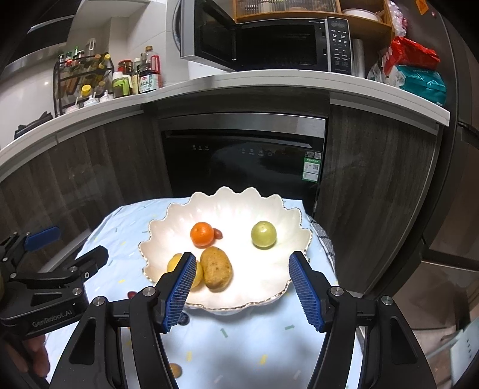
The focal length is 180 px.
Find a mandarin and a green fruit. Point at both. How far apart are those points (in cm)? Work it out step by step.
Mandarin: pixel (202, 234), depth ≈ 33.2 cm
Green fruit: pixel (263, 235), depth ≈ 32.1 cm
Offset in the image plane ≈ 11.1 cm
Depth offset = 33.2 − 32.1 = 1.1 cm
Straight-line distance = √(offset in the image plane² + depth offset²) = √(11.1² + 1.1²) = 11.2 cm
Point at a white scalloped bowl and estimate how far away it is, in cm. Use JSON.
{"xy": [269, 281], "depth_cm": 26.6}
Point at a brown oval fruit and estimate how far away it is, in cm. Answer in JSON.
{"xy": [216, 268], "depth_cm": 26.6}
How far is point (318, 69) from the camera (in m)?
0.467
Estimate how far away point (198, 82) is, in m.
0.435
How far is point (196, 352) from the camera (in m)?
0.183
